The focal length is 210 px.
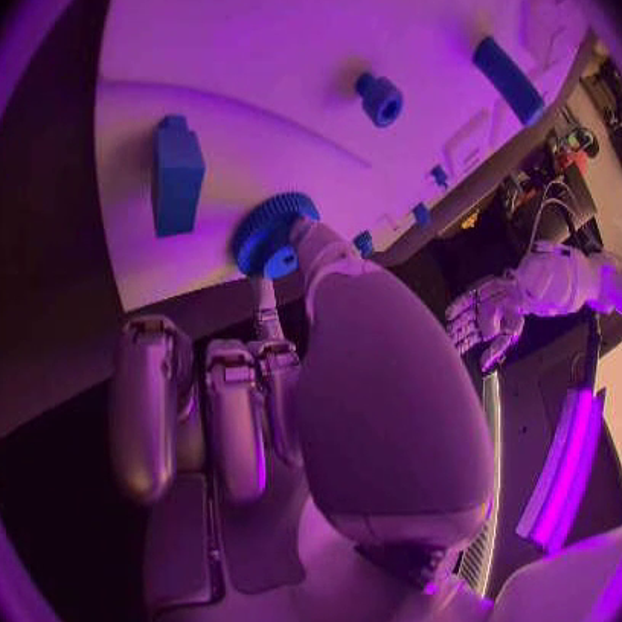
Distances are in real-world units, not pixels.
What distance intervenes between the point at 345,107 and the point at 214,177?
0.057 meters

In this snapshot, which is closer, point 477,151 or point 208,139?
point 208,139

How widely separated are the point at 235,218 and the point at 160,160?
0.066 meters

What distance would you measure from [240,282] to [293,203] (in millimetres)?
89

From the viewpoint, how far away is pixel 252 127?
0.210 feet

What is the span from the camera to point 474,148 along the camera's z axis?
15.1cm

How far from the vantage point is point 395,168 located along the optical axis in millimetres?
141

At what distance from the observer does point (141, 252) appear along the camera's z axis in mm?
79

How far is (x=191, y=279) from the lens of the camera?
12.3cm

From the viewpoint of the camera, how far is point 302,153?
89 millimetres

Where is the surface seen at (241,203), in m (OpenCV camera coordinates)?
(-0.036, -0.044, 0.097)

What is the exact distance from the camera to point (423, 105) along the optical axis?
0.279 feet

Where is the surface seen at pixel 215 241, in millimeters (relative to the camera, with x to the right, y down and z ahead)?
(-55, -32, 109)

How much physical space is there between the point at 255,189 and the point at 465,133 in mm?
182

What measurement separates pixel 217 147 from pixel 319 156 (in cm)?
5.3

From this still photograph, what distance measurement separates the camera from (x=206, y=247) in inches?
4.27

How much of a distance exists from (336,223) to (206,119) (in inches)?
5.38

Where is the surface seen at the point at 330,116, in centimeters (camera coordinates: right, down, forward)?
(0.7, -5.9, 6.5)

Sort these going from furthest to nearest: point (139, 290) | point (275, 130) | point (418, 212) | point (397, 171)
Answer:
point (418, 212) → point (397, 171) → point (139, 290) → point (275, 130)

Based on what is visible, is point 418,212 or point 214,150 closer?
point 214,150

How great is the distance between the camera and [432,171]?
17.4cm

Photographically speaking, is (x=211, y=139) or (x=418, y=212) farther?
(x=418, y=212)

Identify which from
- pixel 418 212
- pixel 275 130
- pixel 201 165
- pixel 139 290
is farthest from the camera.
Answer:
pixel 418 212
